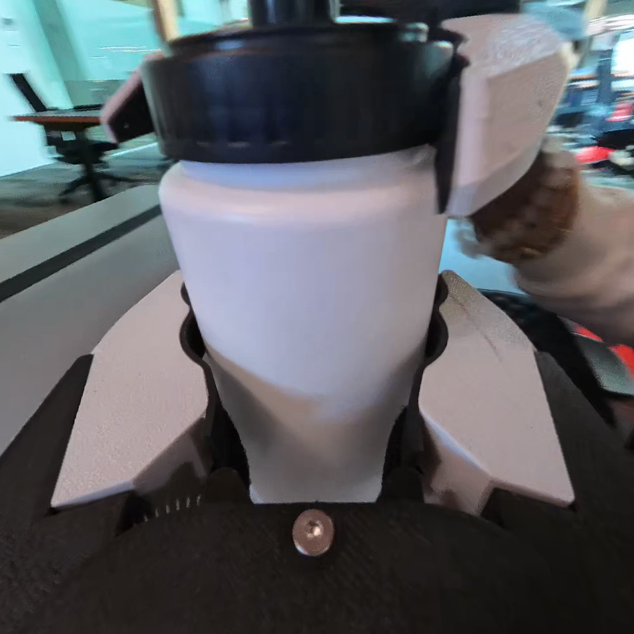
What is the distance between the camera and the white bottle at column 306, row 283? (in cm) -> 6.7 cm
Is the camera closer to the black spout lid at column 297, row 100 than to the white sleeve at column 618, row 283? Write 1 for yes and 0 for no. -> 1
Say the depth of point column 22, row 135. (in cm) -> 413.1 cm
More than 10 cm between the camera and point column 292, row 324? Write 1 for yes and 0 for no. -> 0
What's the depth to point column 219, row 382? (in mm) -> 99 mm
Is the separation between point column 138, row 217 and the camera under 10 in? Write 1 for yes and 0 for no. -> 0
